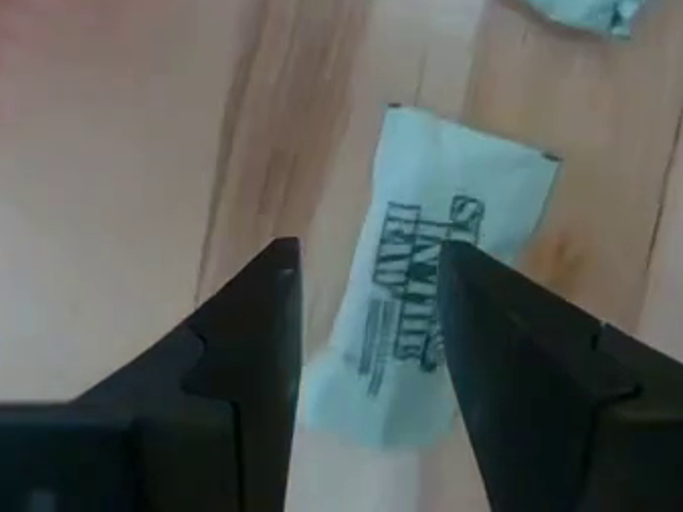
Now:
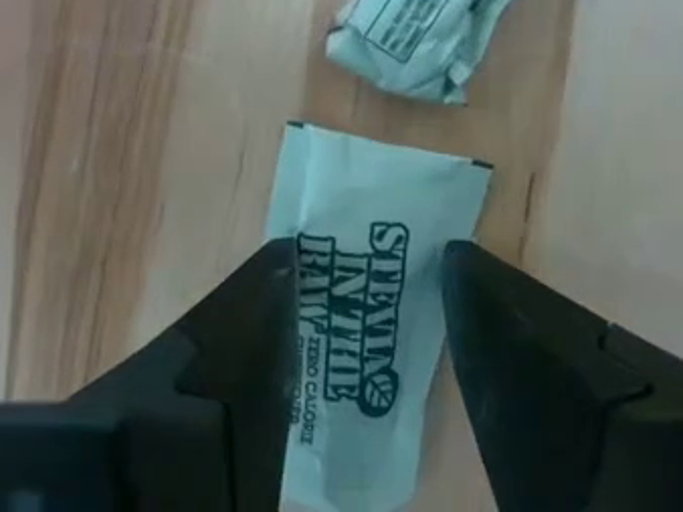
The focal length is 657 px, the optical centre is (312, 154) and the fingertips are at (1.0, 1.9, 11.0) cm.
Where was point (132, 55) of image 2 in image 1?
out of view
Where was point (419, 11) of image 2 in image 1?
out of view
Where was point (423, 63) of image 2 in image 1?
out of view
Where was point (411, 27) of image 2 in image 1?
out of view
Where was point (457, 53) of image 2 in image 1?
out of view
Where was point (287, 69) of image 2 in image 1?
[466, 8]
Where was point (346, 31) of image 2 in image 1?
out of view
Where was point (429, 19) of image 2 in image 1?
out of view
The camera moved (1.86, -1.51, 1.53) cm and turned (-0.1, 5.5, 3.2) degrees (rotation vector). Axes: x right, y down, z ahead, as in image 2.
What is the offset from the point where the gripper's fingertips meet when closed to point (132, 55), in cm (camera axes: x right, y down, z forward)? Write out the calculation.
In image 1: out of view, so can't triangulate
Estimated depth ≈ 10.0 cm
Right of the camera = (x − centre x) × depth ÷ focal length = (132 − 312) × 10.0 ÷ 657 = -2.7 cm
Down from the camera = (y − centre y) × depth ÷ focal length = (55 − 154) × 10.0 ÷ 657 = -1.5 cm
Offset = (right, down, depth) − fingertips = (-2.7, -1.5, 10.0) − (1.0, 1.9, 11.0) = (-3.7, -3.4, -1.0) cm
Would closing now pinch that exact spot? no
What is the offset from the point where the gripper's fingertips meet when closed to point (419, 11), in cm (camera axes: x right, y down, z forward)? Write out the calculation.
In image 1: out of view, so can't triangulate
Estimated depth ≈ 9.5 cm
Right of the camera = (x − centre x) × depth ÷ focal length = (419 − 312) × 9.5 ÷ 657 = 1.5 cm
Down from the camera = (y − centre y) × depth ÷ focal length = (11 − 154) × 9.5 ÷ 657 = -2.1 cm
Offset = (right, down, depth) − fingertips = (1.5, -2.1, 9.5) − (1.0, 1.9, 11.0) = (0.5, -4.0, -1.5) cm
Would closing now pinch that exact spot? no
